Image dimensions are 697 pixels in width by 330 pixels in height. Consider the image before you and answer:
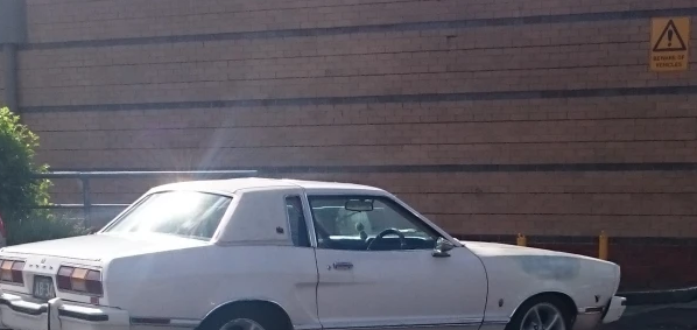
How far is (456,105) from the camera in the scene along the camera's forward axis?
15128mm

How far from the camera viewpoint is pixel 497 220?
14839 millimetres

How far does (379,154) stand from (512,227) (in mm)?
2086

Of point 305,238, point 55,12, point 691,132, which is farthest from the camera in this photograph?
point 55,12

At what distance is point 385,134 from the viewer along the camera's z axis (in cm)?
1555

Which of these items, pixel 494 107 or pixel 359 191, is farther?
pixel 494 107

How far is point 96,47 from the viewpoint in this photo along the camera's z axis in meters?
17.2

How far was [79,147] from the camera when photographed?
17463 mm

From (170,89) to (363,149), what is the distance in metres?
3.13

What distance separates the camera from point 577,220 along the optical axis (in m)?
14.5

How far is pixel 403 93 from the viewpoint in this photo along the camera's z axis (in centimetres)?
1544

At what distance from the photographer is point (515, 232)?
14.7 meters

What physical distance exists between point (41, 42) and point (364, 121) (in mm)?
5446

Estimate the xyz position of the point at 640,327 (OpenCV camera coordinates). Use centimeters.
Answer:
(304, 169, 1200)

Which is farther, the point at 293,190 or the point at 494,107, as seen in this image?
the point at 494,107

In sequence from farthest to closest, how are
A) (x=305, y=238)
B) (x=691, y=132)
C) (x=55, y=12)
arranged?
1. (x=55, y=12)
2. (x=691, y=132)
3. (x=305, y=238)

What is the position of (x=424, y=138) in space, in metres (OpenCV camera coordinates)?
(1.01, -0.36, 15.34)

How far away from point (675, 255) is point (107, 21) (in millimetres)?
8744

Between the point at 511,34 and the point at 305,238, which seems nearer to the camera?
the point at 305,238

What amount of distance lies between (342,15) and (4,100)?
5755 mm

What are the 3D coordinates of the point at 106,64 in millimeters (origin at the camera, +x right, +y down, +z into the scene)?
(-3590, -1487, 17143)

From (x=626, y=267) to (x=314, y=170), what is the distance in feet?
14.4

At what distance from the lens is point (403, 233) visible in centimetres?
835
